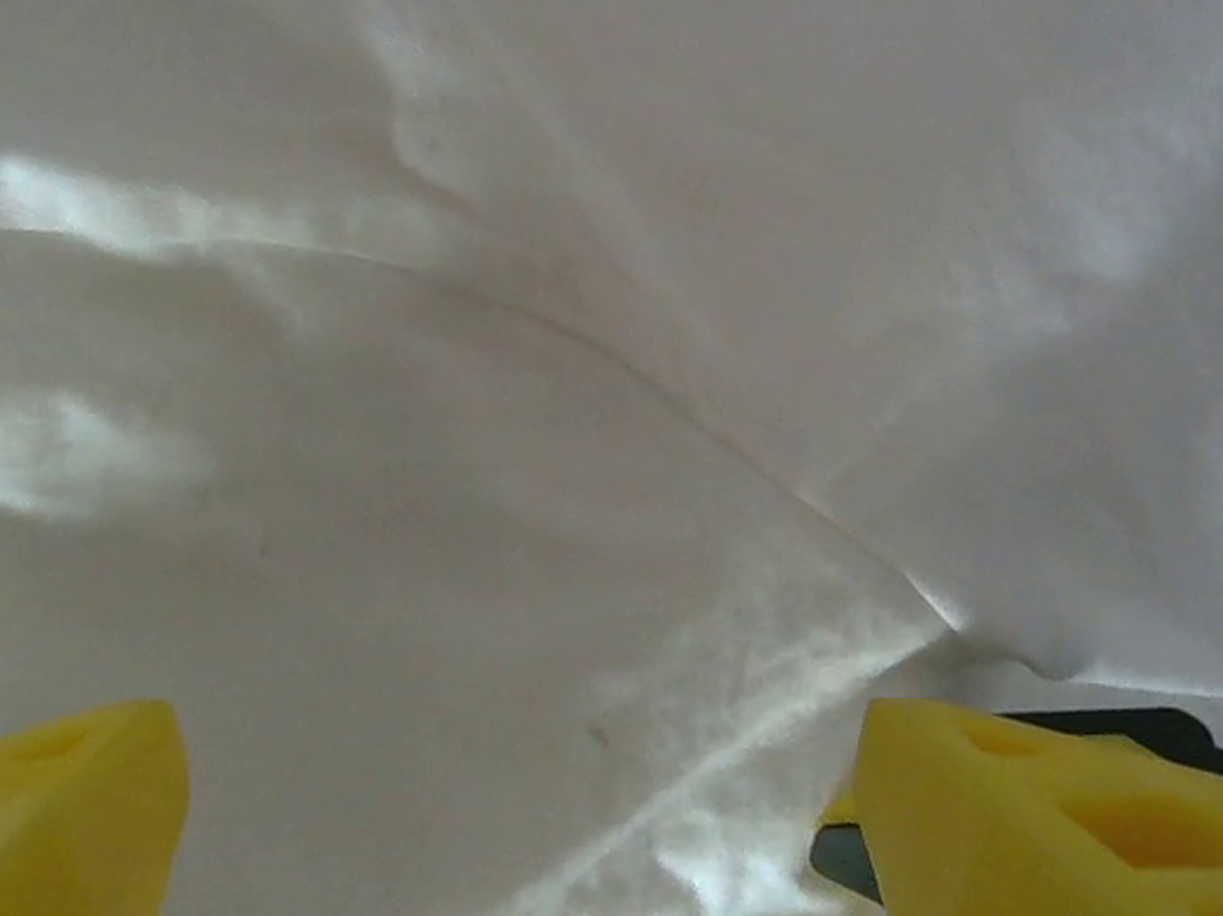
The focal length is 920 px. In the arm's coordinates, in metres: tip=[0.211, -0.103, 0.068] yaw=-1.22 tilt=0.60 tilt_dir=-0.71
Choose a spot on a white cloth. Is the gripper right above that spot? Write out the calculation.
White cloth: at (440, 312)
Spot straight below the gripper: (341, 591)
Gap right in the picture ≈ 0.016 m
Gap up in the picture ≈ 0.041 m
Picture right, in the arm's axes = (cos(yaw), sin(yaw)) = (cos(-1.22), sin(-1.22)) = (0.344, -0.939)
Picture up, in the arm's axes = (-sin(yaw), cos(yaw)) = (0.939, 0.344)
Move = gap right · picture right + gap up · picture up = 0.016 · (0.344, -0.939) + 0.041 · (0.939, 0.344) = (0.044, -0.001) m
Target = tip + move = (0.211, -0.103) + (0.044, -0.001) = (0.255, -0.104) m
Distance to move = √(0.044² + (-0.001)²) = 0.044 m
Lined up (within 0.02 m)? 0.044 ≥ 0.02, so no
